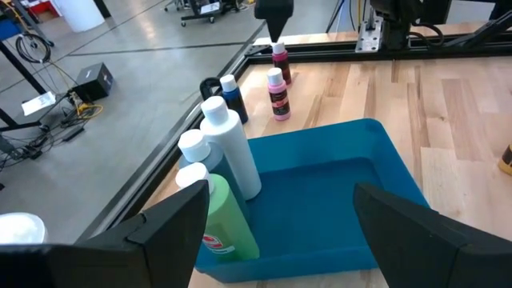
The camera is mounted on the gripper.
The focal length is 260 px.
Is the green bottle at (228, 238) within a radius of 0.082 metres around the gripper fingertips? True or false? False
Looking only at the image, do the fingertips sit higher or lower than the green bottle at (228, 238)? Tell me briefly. In the image, the fingertips appear higher than the green bottle at (228, 238).
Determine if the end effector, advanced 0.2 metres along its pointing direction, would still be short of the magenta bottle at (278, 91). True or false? True
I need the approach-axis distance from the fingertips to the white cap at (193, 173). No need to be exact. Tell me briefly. Around 0.10 metres to go.
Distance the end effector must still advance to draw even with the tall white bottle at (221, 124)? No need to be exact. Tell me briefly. 0.20 metres in the pointing direction.
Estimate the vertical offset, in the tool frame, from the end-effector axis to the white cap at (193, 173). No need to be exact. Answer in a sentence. It's 0.04 metres down in the gripper's frame.
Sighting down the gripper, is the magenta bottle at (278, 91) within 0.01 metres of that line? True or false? False
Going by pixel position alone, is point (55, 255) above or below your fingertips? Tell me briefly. Point (55, 255) appears below the fingertips in the image.
